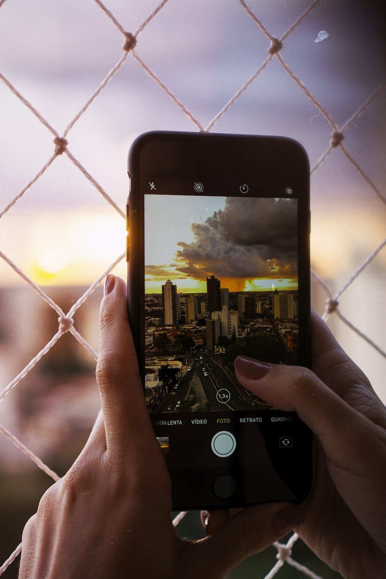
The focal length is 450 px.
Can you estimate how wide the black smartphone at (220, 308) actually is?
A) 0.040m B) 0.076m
B)
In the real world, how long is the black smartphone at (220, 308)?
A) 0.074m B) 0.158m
B)
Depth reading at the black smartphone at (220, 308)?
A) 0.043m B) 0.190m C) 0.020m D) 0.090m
B)
